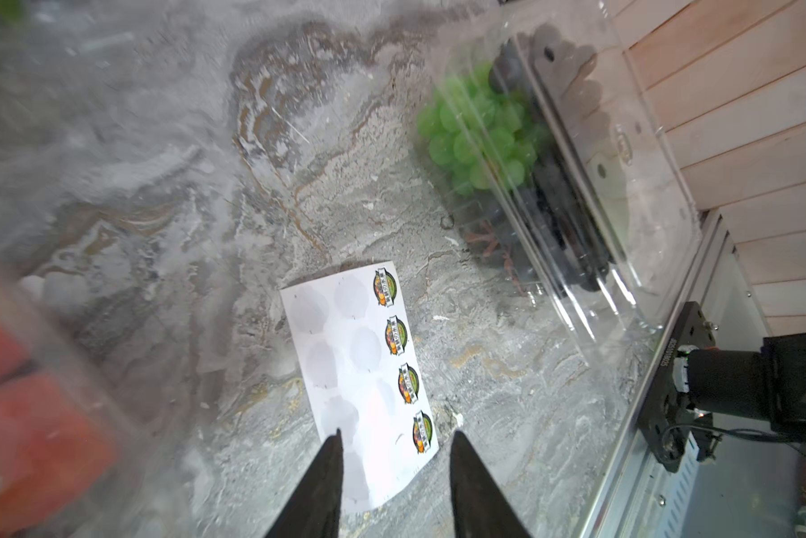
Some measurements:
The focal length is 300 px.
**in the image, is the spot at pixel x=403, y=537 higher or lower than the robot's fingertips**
Lower.

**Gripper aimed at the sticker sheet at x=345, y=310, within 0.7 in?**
No.

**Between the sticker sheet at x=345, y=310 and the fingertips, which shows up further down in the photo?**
The fingertips.

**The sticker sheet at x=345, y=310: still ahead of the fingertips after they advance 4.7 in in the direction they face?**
No.

